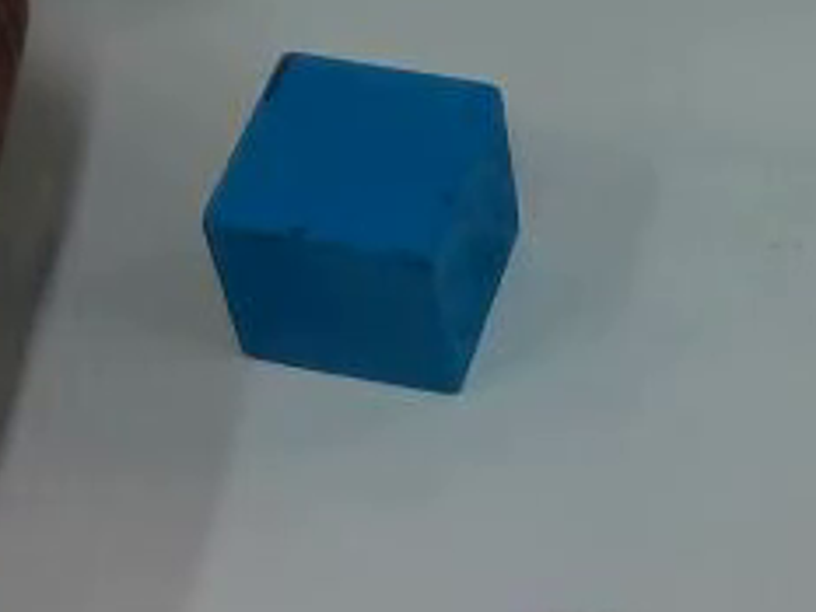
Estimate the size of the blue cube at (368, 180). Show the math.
True size: about 6.8 cm
Edge pixels: (334, 373), (388, 70)
Apparent size = sqrt((388 - 334)^2 + (373 - 70)^2) = 308 px
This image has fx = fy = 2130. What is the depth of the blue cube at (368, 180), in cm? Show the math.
Distance from the camera = focal length * true size / apparent size = 2130 * 6.8 / 308 = 47.0 cm
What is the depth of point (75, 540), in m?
0.444
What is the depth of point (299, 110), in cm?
45.4
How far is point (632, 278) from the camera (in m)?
0.487
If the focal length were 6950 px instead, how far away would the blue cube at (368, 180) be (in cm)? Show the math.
Distance from the camera = focal length * true size / apparent size = 6950 * 6.8 / 308 = 153.4 cm
